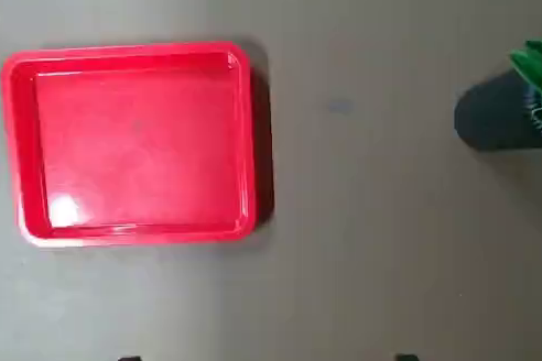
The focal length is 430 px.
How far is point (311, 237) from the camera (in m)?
0.610
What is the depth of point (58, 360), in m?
0.636
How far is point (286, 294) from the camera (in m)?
0.620
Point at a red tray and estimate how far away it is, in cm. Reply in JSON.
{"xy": [131, 137], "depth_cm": 59.6}
